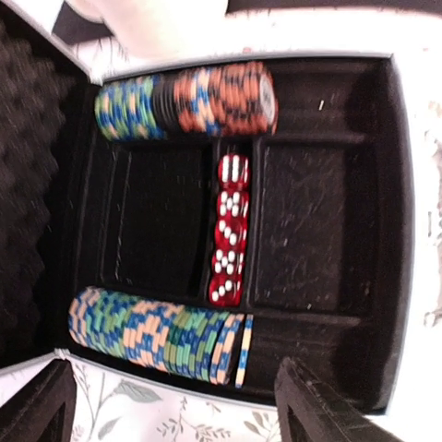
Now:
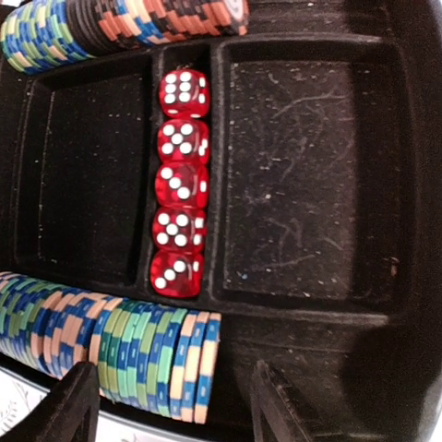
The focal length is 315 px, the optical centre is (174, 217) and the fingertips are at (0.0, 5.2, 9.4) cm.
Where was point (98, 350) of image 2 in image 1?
[166, 335]
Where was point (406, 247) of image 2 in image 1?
[374, 277]
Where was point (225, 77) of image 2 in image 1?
[261, 162]
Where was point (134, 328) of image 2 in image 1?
[193, 322]
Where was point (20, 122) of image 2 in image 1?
[108, 177]
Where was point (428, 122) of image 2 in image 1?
[389, 196]
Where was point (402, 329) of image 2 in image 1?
[370, 327]
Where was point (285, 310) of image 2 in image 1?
[294, 314]
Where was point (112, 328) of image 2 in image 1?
[177, 321]
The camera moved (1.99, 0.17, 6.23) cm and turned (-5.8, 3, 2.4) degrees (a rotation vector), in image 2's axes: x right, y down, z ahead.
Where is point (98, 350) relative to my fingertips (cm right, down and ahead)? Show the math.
In image 1: (166, 335)
Lens distortion: too large to triangulate
Estimated depth ≈ 9.6 cm
Right of the camera ≈ -2.5 cm
Down from the camera ≈ 4.4 cm
Offset = (right, down, depth) − fingertips = (-2.5, 4.4, 9.6) − (0.0, 5.2, 9.4) = (-2.5, -0.8, 0.2) cm
Between the fingers? maybe
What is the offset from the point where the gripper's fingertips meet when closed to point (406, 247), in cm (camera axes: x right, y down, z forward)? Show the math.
In image 1: (374, 277)
Lens distortion: significant, but it mostly cancels in the depth
With the camera's turn undone = (374, 277) rotated by (5.8, -3, -2.4) degrees = (351, 235)
Shift in x = 351 − 406 = -55 px
Pixels from centre = 351 − 174 = 177 px
Depth = (focal length × move right − pixels from centre × move ahead) / shift = (315 × 1.99 − 177 × 6.23) / (-55) = (626.85 − 1102.71) / (-55) = -475.86 / (-55) = 8.7 cm
Right of the camera ≈ 7.9 cm
Down from the camera ≈ 1.0 cm
Offset = (right, down, depth) − fingertips = (7.9, 1.0, 8.7) − (0.0, 5.2, 9.4) = (7.9, -4.2, -0.7) cm
Between the fingers? no
